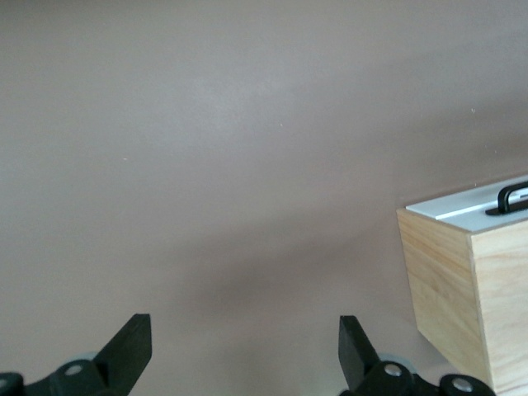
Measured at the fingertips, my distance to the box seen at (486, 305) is 0.391 m.
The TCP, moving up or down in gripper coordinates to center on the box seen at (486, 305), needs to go 0.094 m down.
